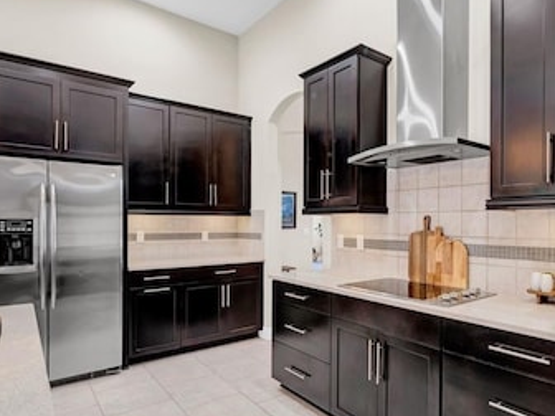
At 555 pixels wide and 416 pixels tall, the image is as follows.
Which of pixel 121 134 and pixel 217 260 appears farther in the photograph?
pixel 217 260

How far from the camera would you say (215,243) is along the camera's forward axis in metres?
4.77

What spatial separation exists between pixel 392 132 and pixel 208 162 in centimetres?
215

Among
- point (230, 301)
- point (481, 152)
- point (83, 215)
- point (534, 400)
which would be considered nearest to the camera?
point (534, 400)

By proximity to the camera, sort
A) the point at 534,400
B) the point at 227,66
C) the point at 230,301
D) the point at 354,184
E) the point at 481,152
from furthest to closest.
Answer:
1. the point at 227,66
2. the point at 230,301
3. the point at 354,184
4. the point at 481,152
5. the point at 534,400

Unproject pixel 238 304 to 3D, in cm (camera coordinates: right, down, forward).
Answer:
(-40, 108, 420)

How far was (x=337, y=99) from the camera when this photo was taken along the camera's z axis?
2977mm

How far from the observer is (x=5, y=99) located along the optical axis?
3.17m

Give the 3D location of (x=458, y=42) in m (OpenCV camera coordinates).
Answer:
(1.16, -1.04, 2.39)

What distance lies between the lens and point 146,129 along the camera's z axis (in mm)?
3972

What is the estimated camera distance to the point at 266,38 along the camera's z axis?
15.0 feet

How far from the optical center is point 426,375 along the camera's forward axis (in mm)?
1847

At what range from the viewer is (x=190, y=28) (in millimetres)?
4733

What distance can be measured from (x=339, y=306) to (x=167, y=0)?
3.84 meters

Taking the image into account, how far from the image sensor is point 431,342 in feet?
5.99

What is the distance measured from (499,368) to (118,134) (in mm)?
3448

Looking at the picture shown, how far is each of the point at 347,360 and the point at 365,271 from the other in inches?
35.6

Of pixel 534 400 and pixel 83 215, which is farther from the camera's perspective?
pixel 83 215

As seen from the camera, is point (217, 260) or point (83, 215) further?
point (217, 260)

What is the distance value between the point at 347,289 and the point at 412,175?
1.03 metres

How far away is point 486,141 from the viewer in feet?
7.60

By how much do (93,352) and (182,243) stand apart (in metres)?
1.52

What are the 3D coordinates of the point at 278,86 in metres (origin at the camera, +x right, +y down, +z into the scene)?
(0.04, -1.33, 4.34)
